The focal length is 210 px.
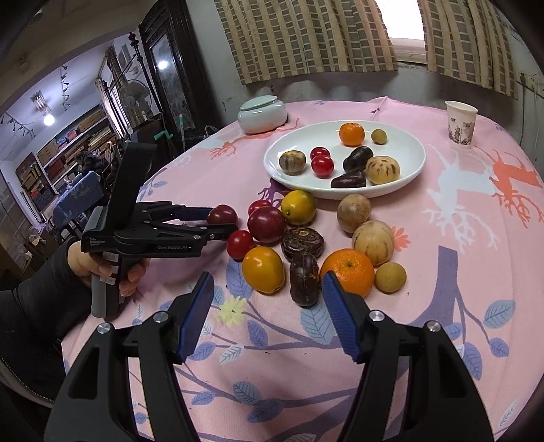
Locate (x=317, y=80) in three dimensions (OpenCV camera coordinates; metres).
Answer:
(0.260, -0.778, 0.934)

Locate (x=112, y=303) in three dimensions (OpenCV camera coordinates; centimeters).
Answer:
(-18.9, 9.8, 18.6)

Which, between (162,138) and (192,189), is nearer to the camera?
(192,189)

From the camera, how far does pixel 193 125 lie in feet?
4.679

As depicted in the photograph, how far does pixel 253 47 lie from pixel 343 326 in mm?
1296

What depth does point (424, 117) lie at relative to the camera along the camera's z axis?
0.357 m

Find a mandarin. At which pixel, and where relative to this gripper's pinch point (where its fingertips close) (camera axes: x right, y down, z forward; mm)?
(350, 272), offset (59, 1, 14)

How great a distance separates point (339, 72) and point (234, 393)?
121.7 centimetres

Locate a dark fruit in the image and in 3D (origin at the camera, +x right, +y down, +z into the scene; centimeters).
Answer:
(304, 278), at (2.5, 4.2, 14.9)

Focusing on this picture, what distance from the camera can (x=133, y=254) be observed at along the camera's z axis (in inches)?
6.15

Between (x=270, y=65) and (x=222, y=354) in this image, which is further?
(x=270, y=65)

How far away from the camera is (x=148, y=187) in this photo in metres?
0.453

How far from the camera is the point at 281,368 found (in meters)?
0.131

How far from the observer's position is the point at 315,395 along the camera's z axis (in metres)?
0.108

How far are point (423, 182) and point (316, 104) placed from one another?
1.635 ft

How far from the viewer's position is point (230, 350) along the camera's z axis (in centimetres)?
15.1

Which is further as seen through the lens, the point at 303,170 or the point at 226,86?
the point at 226,86

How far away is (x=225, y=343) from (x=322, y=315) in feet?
0.282

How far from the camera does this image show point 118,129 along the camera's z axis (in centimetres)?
287.5
